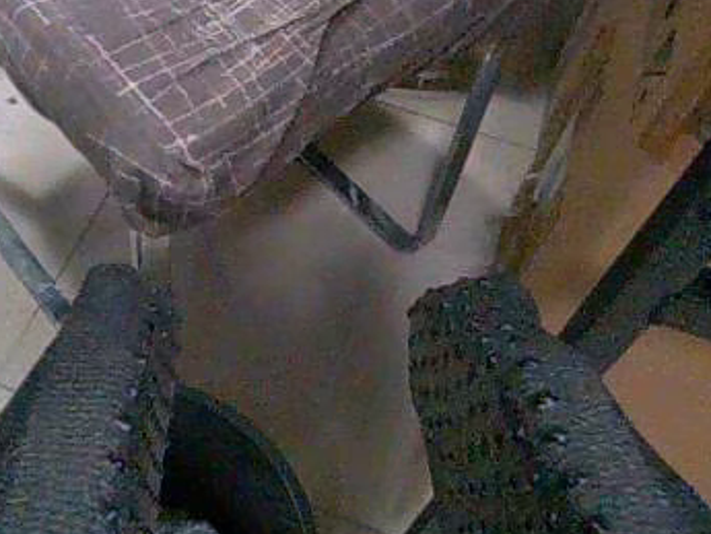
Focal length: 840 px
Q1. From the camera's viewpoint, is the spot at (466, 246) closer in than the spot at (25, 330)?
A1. No

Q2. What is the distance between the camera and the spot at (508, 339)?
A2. 8.6 cm

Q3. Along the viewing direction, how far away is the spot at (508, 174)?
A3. 102.6 cm

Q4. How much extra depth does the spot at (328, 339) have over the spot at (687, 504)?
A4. 80.6 cm

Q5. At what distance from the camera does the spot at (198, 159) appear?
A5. 46.5 cm

